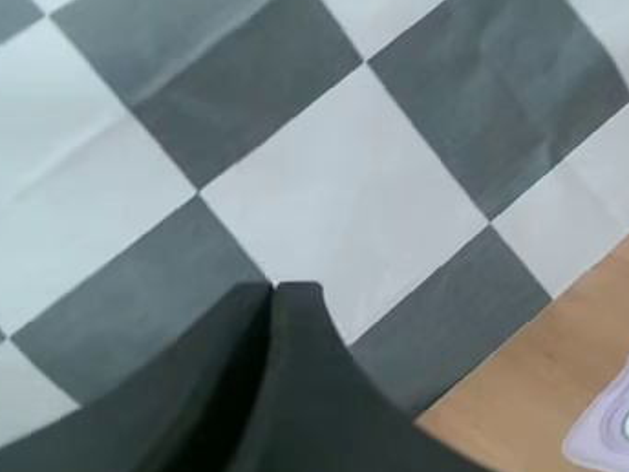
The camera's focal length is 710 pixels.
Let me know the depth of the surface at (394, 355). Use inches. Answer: around 21.3 inches
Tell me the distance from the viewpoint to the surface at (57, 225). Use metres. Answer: around 0.495 metres
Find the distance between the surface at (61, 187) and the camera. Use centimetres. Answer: around 49.1 centimetres
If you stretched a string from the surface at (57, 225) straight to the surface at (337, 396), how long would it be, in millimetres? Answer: around 448 millimetres
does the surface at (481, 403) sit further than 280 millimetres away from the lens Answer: yes
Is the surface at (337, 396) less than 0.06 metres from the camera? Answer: no
